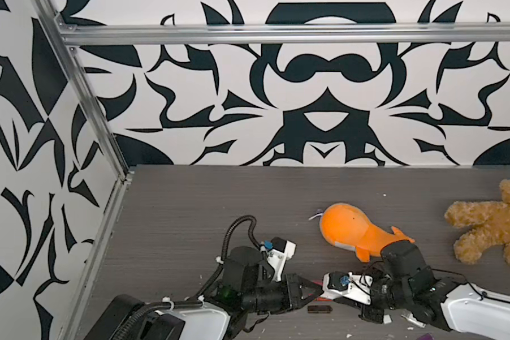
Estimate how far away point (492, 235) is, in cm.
102.4
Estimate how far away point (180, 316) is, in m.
0.545
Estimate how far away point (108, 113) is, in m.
1.121
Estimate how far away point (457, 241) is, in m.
1.006
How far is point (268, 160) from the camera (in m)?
1.252
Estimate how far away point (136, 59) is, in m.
0.999
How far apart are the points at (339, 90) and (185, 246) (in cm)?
58.0
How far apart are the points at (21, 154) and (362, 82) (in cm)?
76.0
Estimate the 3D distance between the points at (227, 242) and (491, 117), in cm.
81.6
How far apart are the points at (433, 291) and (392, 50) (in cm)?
59.3
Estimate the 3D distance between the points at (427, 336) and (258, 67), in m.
0.724
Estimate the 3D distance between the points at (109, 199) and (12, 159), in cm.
40.2
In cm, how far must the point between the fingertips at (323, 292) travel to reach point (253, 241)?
17.7
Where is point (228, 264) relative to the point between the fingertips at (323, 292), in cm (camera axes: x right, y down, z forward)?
-16.6, -7.4, -15.1
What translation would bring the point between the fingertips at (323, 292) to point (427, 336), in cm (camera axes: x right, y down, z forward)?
22.4, 10.2, 3.8
